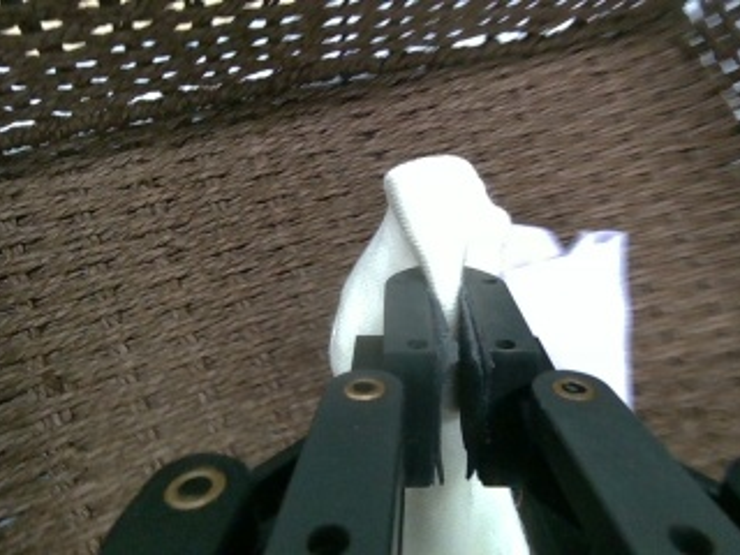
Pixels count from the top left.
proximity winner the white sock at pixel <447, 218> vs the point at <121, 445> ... the white sock at pixel <447, 218>
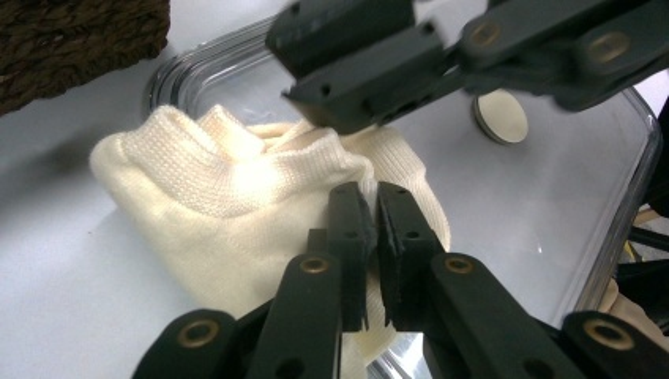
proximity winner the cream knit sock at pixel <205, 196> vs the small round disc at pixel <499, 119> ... the cream knit sock
